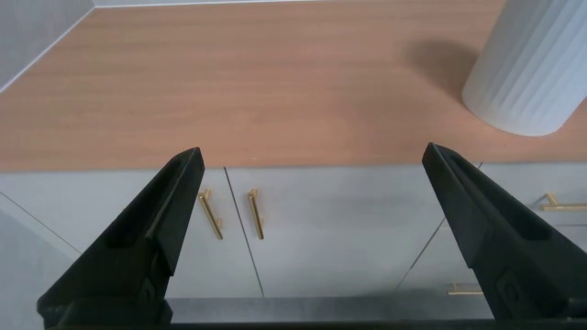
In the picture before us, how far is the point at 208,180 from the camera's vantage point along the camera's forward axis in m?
0.467

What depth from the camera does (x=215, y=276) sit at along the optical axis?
841 mm

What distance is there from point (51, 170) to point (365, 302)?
0.995m

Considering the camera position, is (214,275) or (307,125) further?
(214,275)

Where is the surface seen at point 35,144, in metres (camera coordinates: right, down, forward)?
(-0.399, -0.038, 0.451)

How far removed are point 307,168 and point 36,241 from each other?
24.32 inches

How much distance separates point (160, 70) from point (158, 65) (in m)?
0.023

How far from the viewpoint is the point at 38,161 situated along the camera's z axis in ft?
1.411

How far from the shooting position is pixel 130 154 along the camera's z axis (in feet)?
1.418

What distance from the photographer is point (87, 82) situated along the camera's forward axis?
0.558m

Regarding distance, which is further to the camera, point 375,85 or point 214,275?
point 214,275

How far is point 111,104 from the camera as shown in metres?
0.512

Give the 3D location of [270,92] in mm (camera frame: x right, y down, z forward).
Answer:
(-41, -136, 528)

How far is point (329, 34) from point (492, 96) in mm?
383

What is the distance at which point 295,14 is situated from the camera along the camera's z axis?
2.506 feet

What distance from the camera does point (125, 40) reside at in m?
0.674

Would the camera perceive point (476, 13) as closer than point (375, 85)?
No
